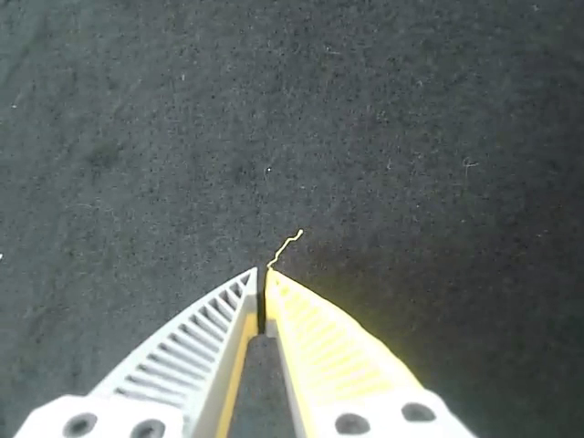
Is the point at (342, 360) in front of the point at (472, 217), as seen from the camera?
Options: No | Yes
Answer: Yes
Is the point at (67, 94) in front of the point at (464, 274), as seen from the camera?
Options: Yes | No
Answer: No
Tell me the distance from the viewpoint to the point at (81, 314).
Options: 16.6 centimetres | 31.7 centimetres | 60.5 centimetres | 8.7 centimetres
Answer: 16.6 centimetres
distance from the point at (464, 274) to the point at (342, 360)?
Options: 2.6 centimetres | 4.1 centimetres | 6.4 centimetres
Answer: 6.4 centimetres
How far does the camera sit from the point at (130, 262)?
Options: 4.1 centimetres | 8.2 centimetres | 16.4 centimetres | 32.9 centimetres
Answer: 16.4 centimetres
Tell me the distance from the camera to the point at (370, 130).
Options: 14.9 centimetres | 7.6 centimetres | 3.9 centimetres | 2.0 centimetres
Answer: 14.9 centimetres
